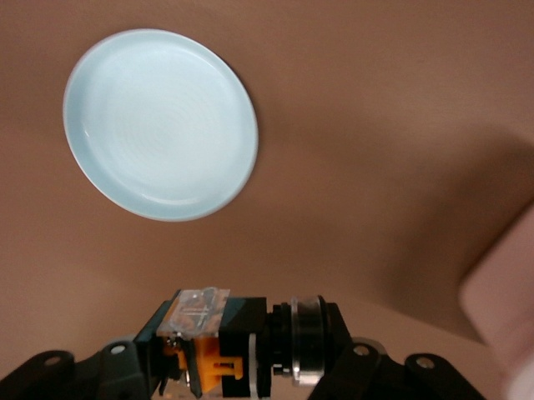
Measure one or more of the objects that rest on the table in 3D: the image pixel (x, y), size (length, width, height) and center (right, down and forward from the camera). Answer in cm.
light blue plate: [156, 121], [18.2, 18.0, 1.8], [-10.3, -6.6, 32.6] cm

